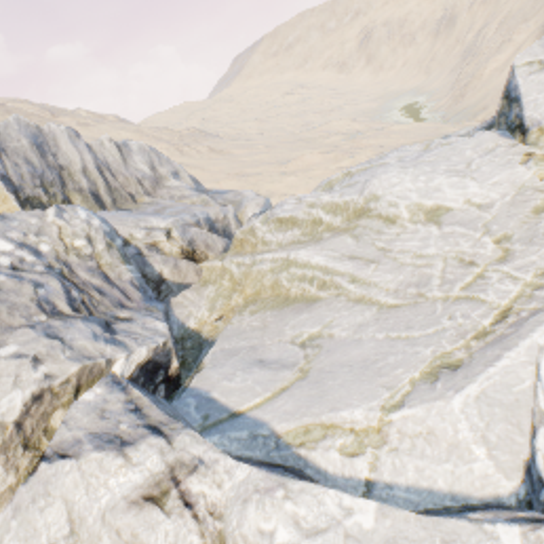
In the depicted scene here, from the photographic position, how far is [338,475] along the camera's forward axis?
8351 mm

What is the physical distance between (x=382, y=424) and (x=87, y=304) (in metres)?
6.16

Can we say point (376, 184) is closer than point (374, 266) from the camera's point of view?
No

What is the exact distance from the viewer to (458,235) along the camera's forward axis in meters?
11.3

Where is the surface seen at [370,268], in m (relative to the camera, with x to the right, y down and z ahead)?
(1.63, -0.16, 12.06)

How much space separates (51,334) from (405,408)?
4.80 metres

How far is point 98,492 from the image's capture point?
6.35m

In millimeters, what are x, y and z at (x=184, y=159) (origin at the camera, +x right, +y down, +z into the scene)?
(-8511, -11003, 63303)

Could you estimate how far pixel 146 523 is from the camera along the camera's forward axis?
6125mm

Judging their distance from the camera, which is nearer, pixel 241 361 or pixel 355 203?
pixel 241 361

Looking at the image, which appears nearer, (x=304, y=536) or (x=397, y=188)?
(x=304, y=536)

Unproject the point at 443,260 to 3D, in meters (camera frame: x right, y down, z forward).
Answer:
(2.62, -0.28, 10.99)

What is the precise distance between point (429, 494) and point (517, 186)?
613 centimetres

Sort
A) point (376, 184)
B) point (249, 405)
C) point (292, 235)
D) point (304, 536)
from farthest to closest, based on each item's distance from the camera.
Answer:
point (292, 235)
point (376, 184)
point (249, 405)
point (304, 536)

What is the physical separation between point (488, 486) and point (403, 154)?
373 inches

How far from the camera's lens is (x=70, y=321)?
10555mm

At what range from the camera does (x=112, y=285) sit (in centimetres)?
1388

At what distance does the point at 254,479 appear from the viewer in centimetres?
598

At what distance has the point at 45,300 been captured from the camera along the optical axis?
436 inches

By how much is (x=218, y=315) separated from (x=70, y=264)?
3380 millimetres

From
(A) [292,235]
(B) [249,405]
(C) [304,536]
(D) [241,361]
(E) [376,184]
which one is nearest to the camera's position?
(C) [304,536]

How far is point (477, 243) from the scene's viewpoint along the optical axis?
1088 cm

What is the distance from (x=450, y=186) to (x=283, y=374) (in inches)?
192
